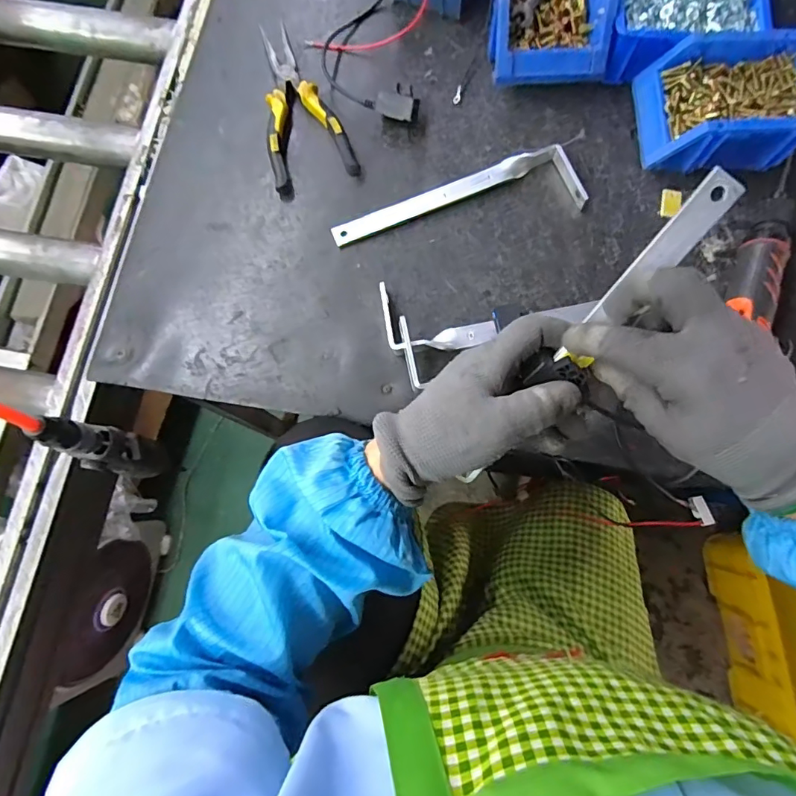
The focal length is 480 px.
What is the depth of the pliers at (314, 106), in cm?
50.1
